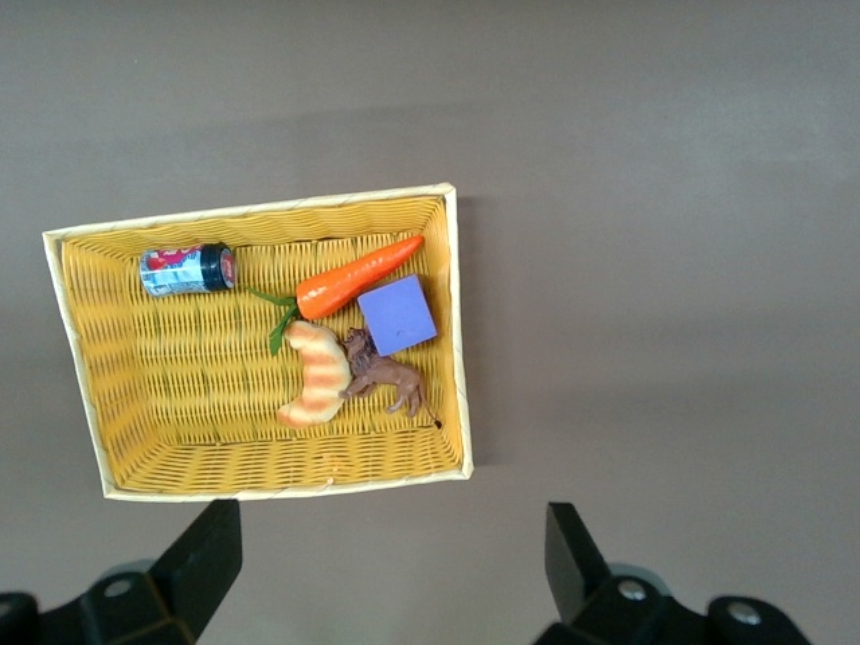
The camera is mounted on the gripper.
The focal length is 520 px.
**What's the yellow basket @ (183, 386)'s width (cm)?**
Close to 38.5 centimetres.

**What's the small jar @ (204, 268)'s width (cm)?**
Close to 4.2 centimetres.

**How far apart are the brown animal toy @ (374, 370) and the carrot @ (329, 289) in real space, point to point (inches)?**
My estimate is 3.7 inches.

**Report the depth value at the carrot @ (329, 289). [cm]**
It's 51.9 centimetres away.

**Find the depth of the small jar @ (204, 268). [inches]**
Roughly 19.7 inches from the viewpoint.

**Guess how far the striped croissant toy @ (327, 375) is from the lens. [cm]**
That's 53.2 centimetres.

